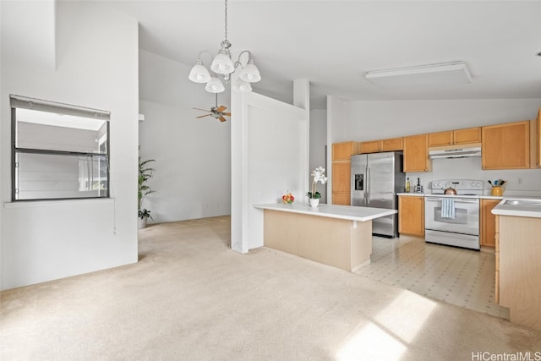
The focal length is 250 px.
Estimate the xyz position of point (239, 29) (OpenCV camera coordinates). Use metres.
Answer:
(-0.40, -1.97, 3.29)

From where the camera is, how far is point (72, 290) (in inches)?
104

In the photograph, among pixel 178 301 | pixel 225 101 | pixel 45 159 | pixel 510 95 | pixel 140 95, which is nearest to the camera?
pixel 178 301

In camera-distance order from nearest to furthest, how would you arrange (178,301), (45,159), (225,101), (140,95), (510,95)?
(178,301) → (45,159) → (510,95) → (140,95) → (225,101)

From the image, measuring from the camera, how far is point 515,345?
1.75 metres

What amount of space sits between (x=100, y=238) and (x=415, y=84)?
5.22 m

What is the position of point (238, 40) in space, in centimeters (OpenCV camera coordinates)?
(-45, -197, 355)

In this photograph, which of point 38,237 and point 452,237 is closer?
point 38,237

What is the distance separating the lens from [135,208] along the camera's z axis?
3572 millimetres

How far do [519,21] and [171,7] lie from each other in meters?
3.63

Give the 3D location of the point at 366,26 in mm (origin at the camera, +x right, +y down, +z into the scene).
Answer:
(1091, -1749, 2873)

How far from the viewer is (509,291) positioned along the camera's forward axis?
2.10 metres

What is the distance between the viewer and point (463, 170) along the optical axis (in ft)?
15.6

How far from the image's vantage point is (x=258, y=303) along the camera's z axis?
93.0 inches

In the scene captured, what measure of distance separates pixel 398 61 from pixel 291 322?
11.7 feet

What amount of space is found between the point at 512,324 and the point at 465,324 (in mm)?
384

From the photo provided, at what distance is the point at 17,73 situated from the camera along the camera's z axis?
271cm

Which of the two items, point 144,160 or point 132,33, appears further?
point 144,160

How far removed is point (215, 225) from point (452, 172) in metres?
5.33

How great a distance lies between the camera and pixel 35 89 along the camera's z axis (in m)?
2.81

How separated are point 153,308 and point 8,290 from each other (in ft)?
5.61

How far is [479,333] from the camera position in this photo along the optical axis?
189 cm

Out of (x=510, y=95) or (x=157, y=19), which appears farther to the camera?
(x=510, y=95)
